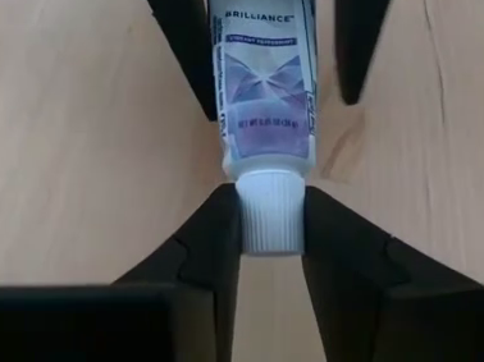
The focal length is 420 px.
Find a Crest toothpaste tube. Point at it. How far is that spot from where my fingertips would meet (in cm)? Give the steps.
Where the fingertips would meet: at (271, 208), depth: about 11.0 cm
Crest toothpaste tube: at (263, 68), depth: about 10.5 cm
Ahead = object depth - fingertip depth = 10.5 - 11.0 = -0.5 cm
Right of the fingertips: about -0.2 cm
Down from the fingertips: about -3.6 cm
Straight-line distance = sqrt(ahead^2 + right^2 + down^2) = sqrt((-0.5)^2 + (-0.2)^2 + (-3.6)^2) = 3.6 cm
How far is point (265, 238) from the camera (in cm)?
9.1
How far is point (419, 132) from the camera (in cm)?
15.1
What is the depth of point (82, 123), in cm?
15.1
